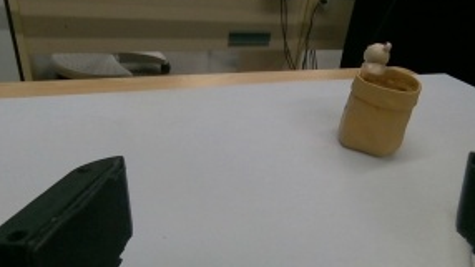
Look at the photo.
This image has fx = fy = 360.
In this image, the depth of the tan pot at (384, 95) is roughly 34 centimetres.
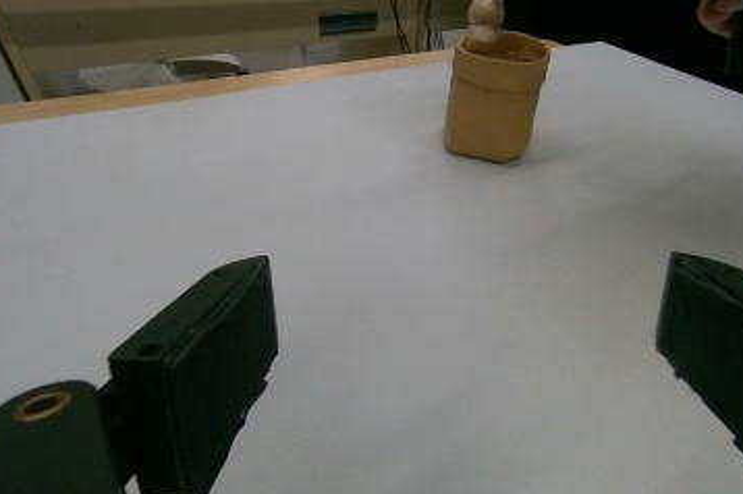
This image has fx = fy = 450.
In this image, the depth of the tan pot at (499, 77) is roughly 29 centimetres.
